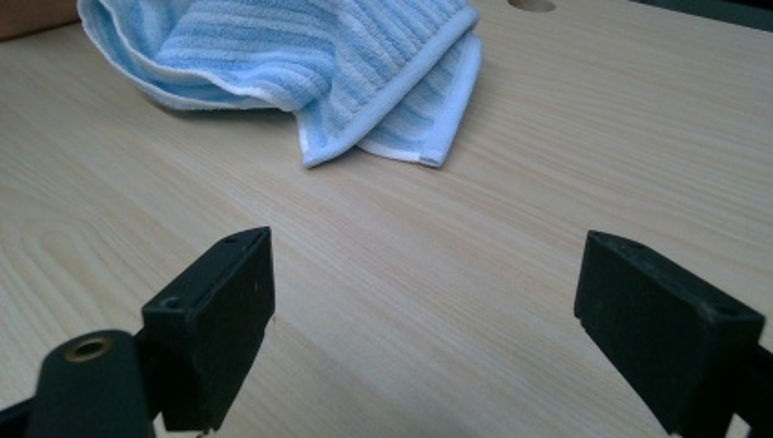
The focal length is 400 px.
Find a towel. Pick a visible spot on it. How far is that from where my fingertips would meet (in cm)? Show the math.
Where the fingertips would meet: at (417, 241), depth ~ 11.2 cm
Towel: at (301, 62), depth ~ 22.9 cm
Forward = object depth - fingertip depth = 22.9 - 11.2 = 11.7 cm
Right of the fingertips ~ -5.7 cm
Down from the fingertips ~ -9.7 cm
Straight-line distance = sqrt(forward**2 + right**2 + down**2) = sqrt(11.7**2 + (-5.7)**2 + (-9.7)**2) = 16.2 cm
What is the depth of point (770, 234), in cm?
19.7
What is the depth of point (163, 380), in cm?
6.6
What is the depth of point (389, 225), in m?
0.193
